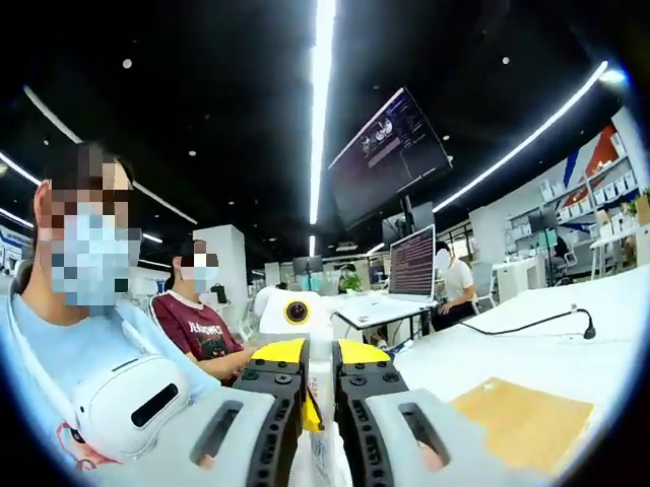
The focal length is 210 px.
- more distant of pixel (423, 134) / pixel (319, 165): pixel (319, 165)
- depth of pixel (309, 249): 5.66m
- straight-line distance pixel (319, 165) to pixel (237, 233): 2.88m
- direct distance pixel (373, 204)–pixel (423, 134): 0.34m
